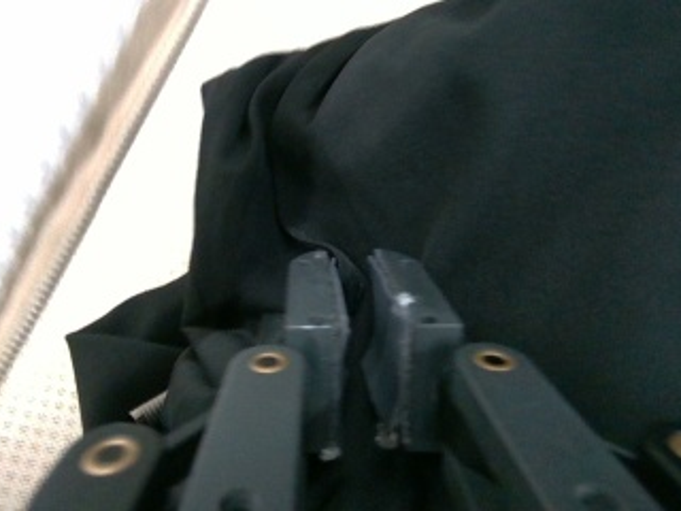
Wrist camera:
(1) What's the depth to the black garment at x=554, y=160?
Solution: approximately 86 mm
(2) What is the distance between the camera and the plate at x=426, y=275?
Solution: no plate in this image
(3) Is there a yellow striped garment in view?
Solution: no
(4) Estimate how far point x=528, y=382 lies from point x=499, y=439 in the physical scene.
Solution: approximately 11 mm
